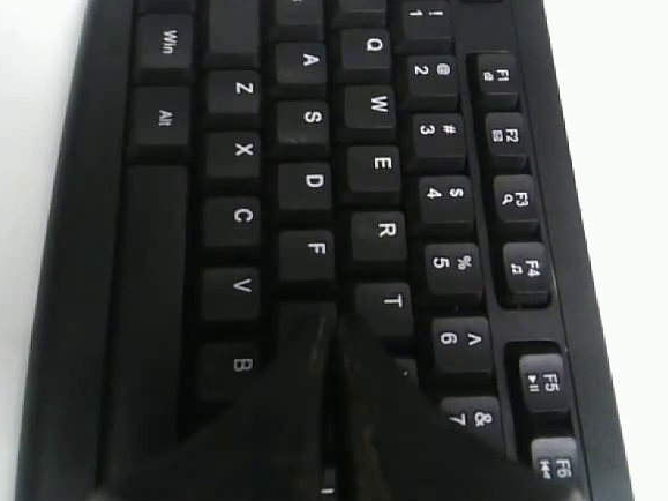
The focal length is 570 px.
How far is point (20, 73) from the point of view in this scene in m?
0.169

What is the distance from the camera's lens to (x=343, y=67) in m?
0.160

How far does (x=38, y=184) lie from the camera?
16.1 centimetres

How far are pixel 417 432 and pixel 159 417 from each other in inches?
3.20

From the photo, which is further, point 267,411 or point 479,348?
point 479,348

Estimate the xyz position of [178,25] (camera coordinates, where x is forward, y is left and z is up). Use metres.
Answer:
(0.161, 0.045, 0.064)

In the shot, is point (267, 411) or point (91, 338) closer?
point (267, 411)

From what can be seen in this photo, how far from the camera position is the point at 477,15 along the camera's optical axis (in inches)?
6.72

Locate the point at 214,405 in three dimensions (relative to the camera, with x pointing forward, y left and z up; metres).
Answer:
(0.135, 0.028, -0.036)

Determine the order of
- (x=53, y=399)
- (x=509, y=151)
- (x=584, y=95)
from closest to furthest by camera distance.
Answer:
(x=53, y=399), (x=509, y=151), (x=584, y=95)

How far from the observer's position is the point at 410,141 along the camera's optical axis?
0.512 ft

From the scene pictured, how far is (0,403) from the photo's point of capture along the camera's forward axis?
0.146m

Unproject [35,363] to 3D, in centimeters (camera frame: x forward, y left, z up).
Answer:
(14.1, 7.4, -2.8)

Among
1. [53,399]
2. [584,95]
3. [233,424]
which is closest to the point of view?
[233,424]

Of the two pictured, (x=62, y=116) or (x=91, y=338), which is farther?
(x=62, y=116)

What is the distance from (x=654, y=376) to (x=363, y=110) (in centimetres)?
11.2

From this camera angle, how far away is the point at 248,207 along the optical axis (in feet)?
0.484

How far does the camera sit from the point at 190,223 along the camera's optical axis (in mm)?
147

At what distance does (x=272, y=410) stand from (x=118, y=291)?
0.259 ft

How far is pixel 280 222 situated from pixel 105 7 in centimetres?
8.6

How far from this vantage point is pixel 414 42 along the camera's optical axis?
16.4cm

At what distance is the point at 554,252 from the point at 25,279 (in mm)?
142

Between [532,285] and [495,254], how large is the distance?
12 millimetres
